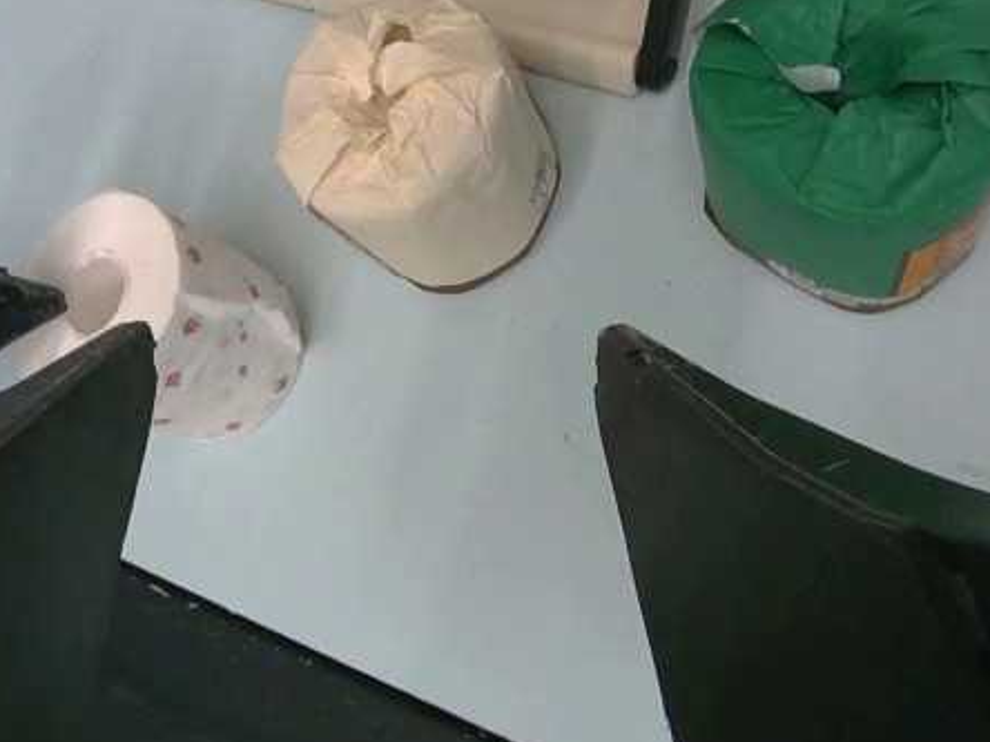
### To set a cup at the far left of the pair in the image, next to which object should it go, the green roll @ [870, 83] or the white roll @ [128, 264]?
the white roll

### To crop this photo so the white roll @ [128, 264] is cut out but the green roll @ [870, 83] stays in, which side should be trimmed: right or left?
left

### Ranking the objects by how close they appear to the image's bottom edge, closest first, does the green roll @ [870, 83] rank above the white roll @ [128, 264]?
no

